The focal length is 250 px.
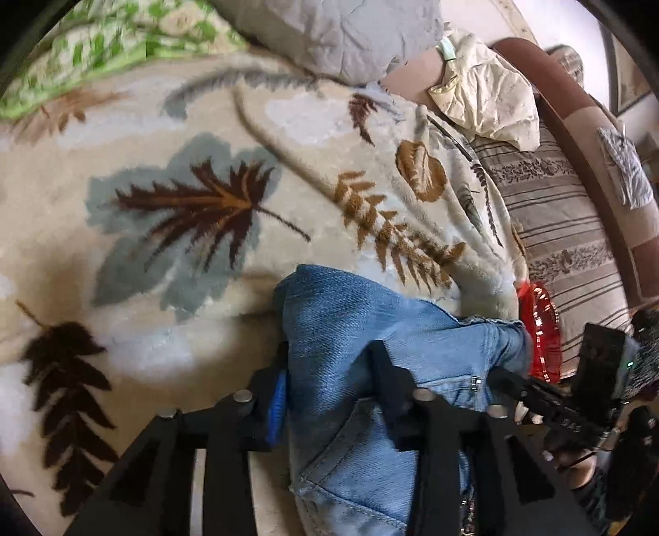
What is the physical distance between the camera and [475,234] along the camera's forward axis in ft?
0.848

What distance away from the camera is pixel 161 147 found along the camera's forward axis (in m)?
0.133

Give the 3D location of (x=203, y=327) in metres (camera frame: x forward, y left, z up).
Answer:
(0.118, 0.064, -0.022)

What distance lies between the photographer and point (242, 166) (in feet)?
0.540

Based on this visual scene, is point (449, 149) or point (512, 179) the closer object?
point (449, 149)

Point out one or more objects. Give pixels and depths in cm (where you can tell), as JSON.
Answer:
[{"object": "pants", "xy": [371, 329], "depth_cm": 11.0}, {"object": "grey pillow", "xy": [337, 37]}, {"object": "leaf-print blanket", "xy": [185, 214], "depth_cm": 13.2}, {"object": "red plastic dish", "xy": [540, 329], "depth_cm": 37.6}]

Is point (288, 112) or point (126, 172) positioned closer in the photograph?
point (126, 172)

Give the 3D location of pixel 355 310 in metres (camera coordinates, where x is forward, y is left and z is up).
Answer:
(0.108, -0.012, -0.012)

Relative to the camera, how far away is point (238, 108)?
0.180m

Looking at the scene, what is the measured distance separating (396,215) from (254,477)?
24.3 centimetres

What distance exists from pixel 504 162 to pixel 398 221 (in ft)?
1.754

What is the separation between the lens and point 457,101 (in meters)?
0.448

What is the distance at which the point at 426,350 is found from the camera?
0.118 metres

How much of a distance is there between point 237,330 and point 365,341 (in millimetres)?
67

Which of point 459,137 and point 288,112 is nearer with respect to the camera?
point 288,112

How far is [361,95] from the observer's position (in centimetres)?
29.9

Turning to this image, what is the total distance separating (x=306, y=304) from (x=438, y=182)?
0.322 m

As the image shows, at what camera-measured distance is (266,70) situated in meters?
0.223
